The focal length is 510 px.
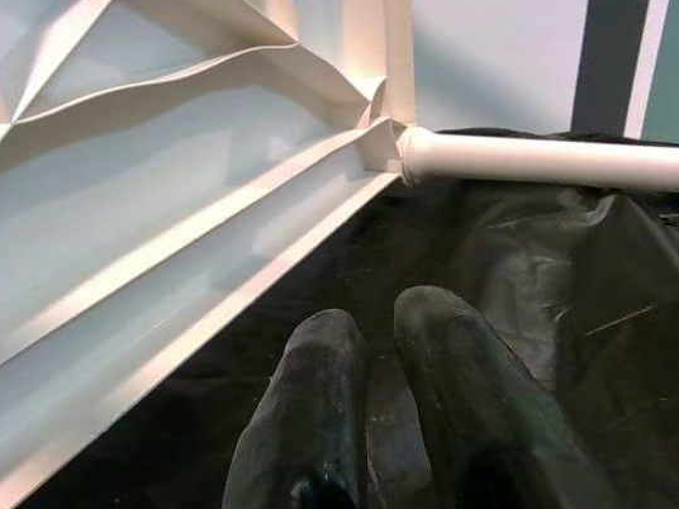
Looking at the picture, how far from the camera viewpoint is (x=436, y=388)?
0.07 m

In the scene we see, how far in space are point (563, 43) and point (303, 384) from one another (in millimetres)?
632

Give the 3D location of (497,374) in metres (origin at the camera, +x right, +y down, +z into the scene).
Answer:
(0.022, 0.016, 0.070)

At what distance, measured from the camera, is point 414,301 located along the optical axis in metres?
0.08

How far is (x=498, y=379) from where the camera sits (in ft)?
0.23

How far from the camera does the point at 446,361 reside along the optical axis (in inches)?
2.74

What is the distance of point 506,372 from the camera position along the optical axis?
0.07m

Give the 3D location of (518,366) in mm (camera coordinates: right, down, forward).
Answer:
(26, 16, 74)

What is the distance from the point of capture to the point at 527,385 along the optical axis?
0.232 feet

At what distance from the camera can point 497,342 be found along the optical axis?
0.08 metres

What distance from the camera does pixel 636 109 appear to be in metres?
0.61

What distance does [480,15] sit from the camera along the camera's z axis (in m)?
0.57

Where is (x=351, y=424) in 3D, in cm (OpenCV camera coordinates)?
(0.2, 2.2, 6.6)
